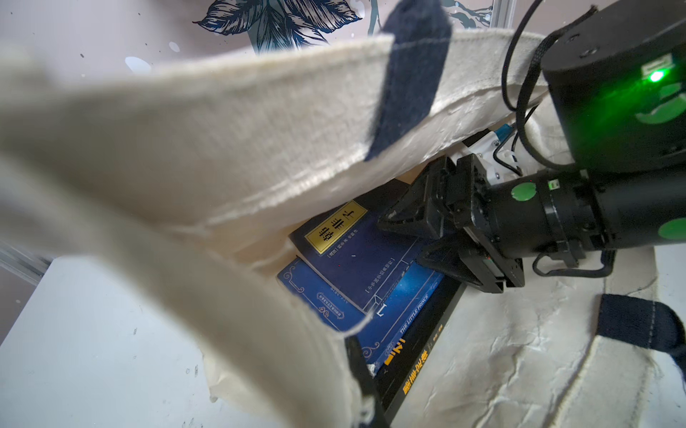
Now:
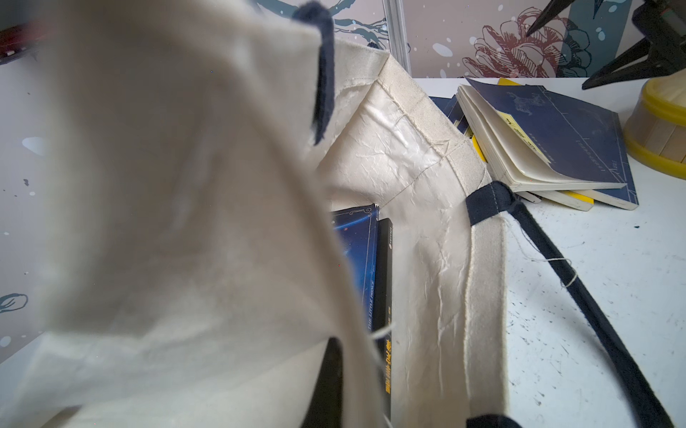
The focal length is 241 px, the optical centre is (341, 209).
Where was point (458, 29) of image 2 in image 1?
hidden
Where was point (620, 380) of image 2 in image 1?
out of view
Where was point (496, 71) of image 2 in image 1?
hidden
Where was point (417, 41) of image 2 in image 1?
hidden
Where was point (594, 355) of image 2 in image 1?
out of view
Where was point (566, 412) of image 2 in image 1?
out of view
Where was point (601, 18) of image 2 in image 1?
out of view
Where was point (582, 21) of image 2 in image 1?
out of view
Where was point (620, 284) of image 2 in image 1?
out of view
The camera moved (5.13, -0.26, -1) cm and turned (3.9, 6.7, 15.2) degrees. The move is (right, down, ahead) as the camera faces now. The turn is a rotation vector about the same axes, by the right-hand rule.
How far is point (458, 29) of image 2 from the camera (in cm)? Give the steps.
In image 1: hidden, so can't triangulate
Estimated depth ≈ 63.2 cm
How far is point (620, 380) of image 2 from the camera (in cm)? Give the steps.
In image 1: out of view, so can't triangulate
Estimated depth ≈ 17.8 cm
